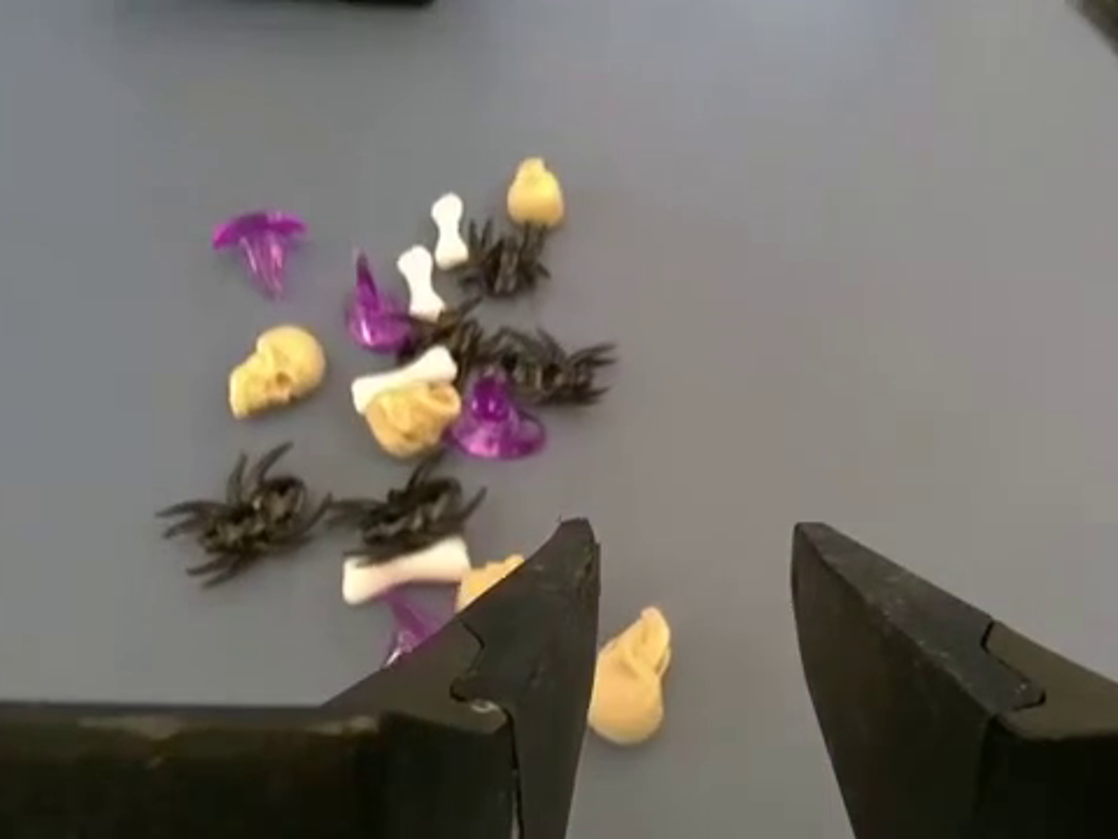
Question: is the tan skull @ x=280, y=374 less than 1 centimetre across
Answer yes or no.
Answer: No

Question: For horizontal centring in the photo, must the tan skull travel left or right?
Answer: right

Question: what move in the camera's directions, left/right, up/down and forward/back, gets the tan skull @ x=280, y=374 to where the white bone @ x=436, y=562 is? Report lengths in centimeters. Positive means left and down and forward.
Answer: (-4.0, 3.9, -2.1)

